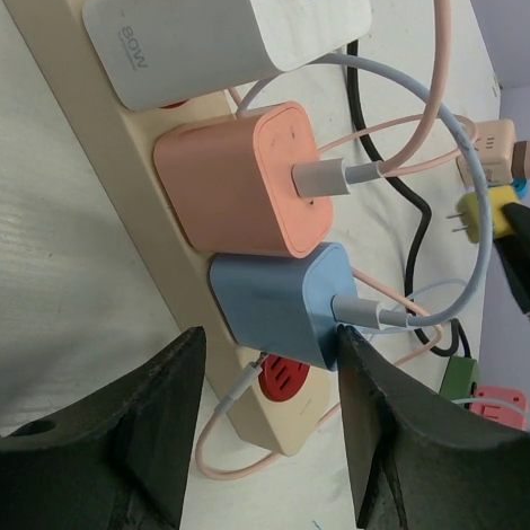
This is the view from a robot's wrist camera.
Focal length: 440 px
<question>Counting pixel columns from the left edge, does the beige power strip located at (118, 138) come before the middle column?</question>
<answer>yes</answer>
<question>Compared with the white charger located at (170, 45), does the beige power strip located at (118, 138) have more room between it and the photo's top edge?</question>
<answer>yes</answer>
